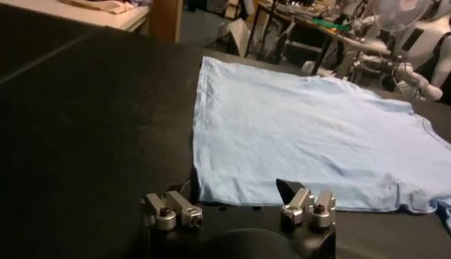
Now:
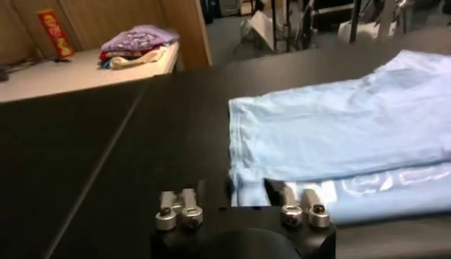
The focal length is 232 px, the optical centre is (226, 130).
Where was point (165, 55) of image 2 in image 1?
[129, 13]
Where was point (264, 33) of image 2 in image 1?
[239, 41]
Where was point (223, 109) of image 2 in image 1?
[168, 85]
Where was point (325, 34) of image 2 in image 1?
[292, 65]
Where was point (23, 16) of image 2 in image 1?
out of view
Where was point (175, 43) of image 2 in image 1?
[145, 7]
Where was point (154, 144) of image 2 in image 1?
[71, 93]
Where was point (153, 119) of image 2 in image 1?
[83, 67]
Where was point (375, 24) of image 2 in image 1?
[332, 72]
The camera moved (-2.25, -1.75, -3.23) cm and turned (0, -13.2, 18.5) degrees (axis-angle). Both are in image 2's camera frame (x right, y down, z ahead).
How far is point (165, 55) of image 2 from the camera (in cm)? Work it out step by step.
In image 1: (129, 13)
Lens distortion: small
Corrected for the turn = (129, 13) rotated by (0, 13.2, -18.5) degrees = (158, 48)
Shift in x = 158 − 165 = -7 px, too small to triangulate
Depth ≈ 85.3 cm
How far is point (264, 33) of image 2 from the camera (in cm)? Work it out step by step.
In image 1: (239, 41)
Lens distortion: small
Corrected for the turn = (239, 41) rotated by (0, 13.2, -18.5) degrees = (263, 31)
Shift in y = 31 − 33 = -2 px, too small to triangulate
Depth ≈ 304.2 cm
